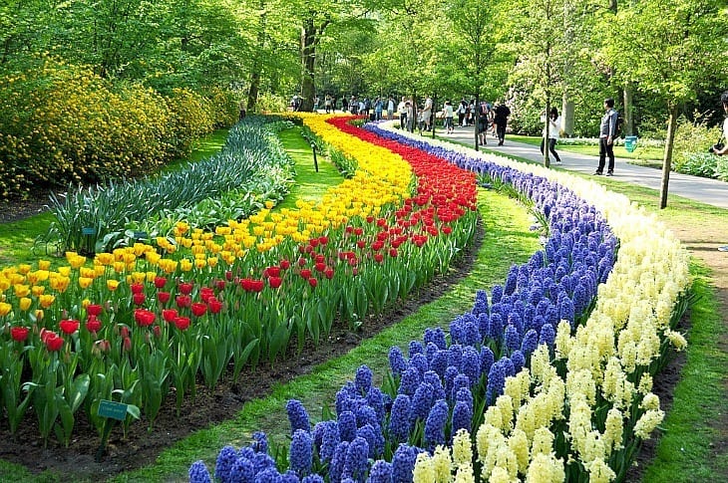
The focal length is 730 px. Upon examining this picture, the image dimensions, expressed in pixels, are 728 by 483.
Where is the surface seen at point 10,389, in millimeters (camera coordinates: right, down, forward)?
(-1683, 707, 3486)

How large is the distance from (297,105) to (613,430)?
49.3 meters

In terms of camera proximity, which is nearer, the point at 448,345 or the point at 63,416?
the point at 63,416

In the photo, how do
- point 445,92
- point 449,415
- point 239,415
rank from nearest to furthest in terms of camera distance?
point 449,415
point 239,415
point 445,92

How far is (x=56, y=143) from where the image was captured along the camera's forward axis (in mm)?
10938

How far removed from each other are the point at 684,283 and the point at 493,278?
6.51ft

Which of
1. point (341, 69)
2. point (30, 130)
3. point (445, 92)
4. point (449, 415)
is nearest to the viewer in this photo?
point (449, 415)

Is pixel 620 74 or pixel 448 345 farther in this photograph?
pixel 620 74

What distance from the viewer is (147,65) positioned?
1666 centimetres

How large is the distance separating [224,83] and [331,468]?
28.4 meters

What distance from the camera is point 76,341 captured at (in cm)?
384

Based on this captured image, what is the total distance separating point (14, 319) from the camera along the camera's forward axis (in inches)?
160

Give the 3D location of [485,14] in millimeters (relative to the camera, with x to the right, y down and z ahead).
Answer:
(3526, -6616, 21312)

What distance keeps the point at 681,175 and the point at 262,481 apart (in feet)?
58.3

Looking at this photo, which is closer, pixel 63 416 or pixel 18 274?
pixel 63 416

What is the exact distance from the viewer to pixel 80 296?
4.46m

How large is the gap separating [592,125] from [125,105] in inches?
1043

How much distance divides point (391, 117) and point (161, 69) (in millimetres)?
24639

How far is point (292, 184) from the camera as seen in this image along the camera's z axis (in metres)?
13.8

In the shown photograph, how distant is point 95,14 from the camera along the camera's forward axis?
1523 centimetres

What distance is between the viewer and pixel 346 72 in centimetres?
6425

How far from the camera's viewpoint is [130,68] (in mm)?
16797

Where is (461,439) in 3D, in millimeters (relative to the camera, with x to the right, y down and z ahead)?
(335, 684, 2523)
